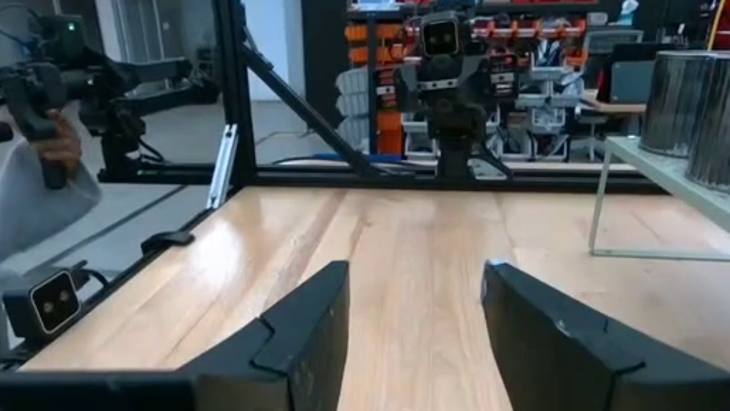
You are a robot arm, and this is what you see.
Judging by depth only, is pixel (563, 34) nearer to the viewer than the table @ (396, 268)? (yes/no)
no

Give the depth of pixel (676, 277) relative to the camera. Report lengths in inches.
approximately 18.6 inches

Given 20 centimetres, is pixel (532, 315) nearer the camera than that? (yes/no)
yes

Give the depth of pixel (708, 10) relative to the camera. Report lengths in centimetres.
approximately 341.9 centimetres

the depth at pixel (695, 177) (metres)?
approximately 0.335 metres

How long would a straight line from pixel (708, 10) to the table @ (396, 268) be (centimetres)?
approximately 418.6 centimetres

